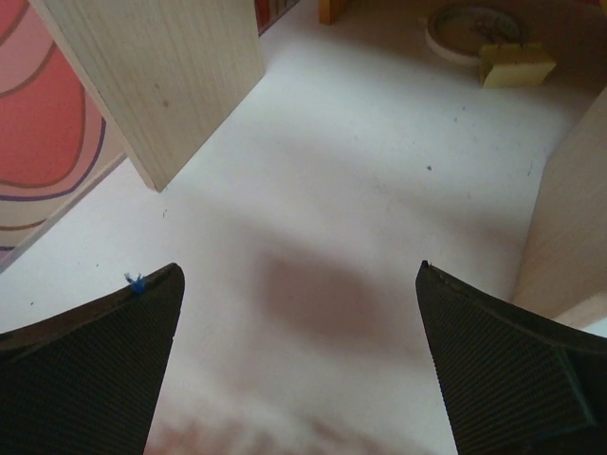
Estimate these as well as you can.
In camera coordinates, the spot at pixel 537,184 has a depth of 260mm.
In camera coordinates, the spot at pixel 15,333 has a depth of 81mm.
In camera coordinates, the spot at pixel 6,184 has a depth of 278mm.
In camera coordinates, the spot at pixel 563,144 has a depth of 244mm.
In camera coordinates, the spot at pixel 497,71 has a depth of 302mm.
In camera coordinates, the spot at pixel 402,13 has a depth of 379mm.
